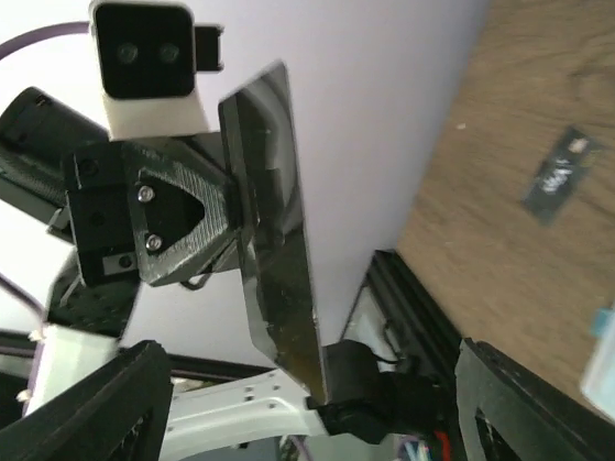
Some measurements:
- the black card near (571, 156) max extent: 3.2 inches.
